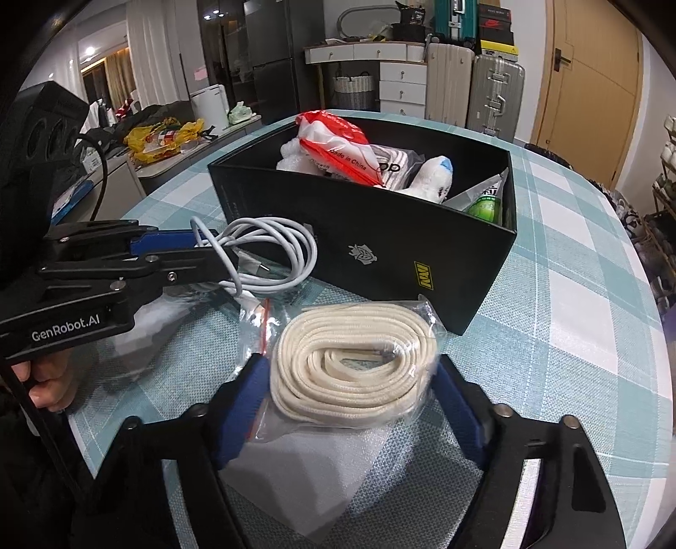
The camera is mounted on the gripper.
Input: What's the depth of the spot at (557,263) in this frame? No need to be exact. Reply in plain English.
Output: In camera coordinates, the spot at (557,263) has a depth of 7in.
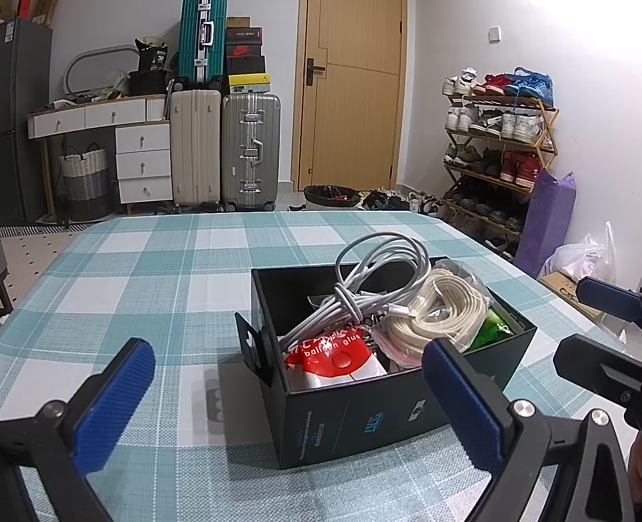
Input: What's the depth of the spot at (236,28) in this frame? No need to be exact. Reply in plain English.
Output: In camera coordinates, the spot at (236,28) has a depth of 61in.
